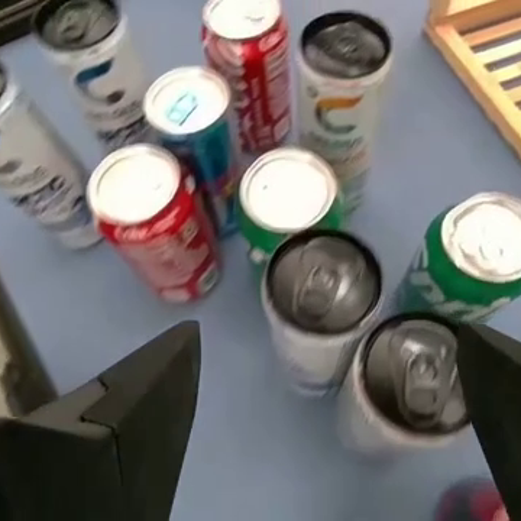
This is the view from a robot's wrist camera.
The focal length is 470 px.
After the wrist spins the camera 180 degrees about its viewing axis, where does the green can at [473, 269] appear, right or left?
Left
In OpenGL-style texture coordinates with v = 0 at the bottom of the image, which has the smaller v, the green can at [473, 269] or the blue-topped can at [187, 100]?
The green can
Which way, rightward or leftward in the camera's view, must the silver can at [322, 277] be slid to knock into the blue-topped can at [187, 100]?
Leftward
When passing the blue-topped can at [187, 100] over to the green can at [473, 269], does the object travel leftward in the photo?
No
